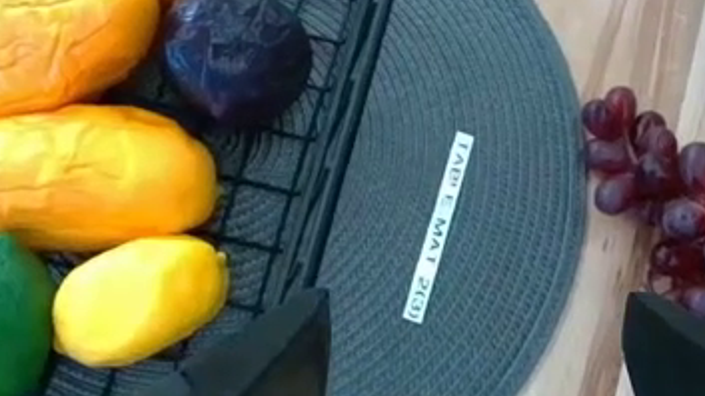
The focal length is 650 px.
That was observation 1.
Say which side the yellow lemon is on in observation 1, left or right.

left

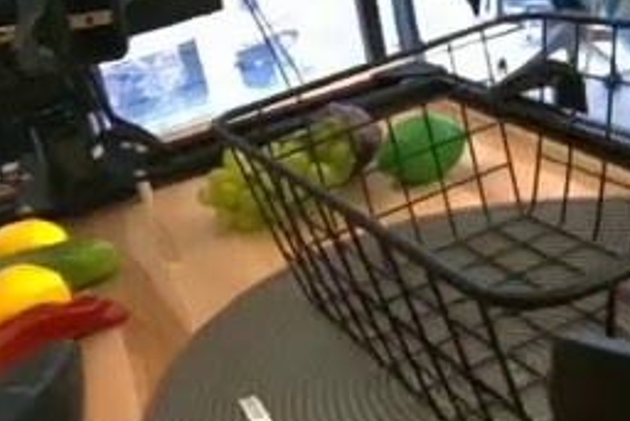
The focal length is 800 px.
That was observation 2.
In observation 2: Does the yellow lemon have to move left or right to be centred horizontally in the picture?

right

